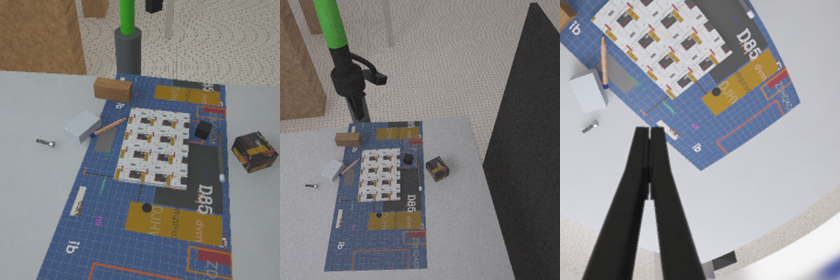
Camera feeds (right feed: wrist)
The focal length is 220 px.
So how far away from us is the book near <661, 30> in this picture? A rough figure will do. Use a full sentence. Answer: In camera coordinates, the book near <661, 30> has a depth of 32 cm.
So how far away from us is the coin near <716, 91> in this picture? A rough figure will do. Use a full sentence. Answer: In camera coordinates, the coin near <716, 91> has a depth of 42 cm.
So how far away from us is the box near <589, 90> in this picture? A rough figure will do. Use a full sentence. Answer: In camera coordinates, the box near <589, 90> has a depth of 34 cm.
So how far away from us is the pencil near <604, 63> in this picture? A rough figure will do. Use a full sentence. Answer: In camera coordinates, the pencil near <604, 63> has a depth of 33 cm.
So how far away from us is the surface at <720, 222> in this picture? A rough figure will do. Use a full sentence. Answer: In camera coordinates, the surface at <720, 222> has a depth of 77 cm.
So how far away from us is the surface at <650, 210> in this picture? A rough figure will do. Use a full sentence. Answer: In camera coordinates, the surface at <650, 210> has a depth of 64 cm.
